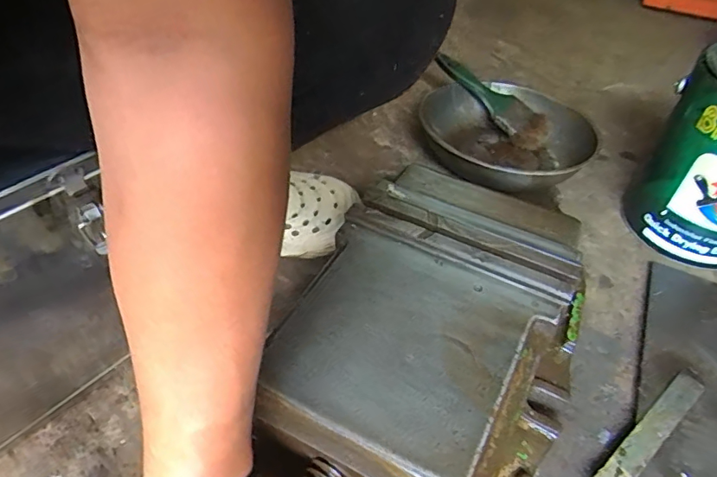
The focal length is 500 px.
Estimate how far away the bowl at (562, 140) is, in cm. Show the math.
Opposite edges: (420, 101), (594, 154)
Real size ~ 26.0 cm
Size in the image = sqrt((594 - 420)**2 + (154 - 101)**2) = 182 px
Depth = focal length * real size / size in the image = 500 * 26.0 / 182 = 71.4 cm
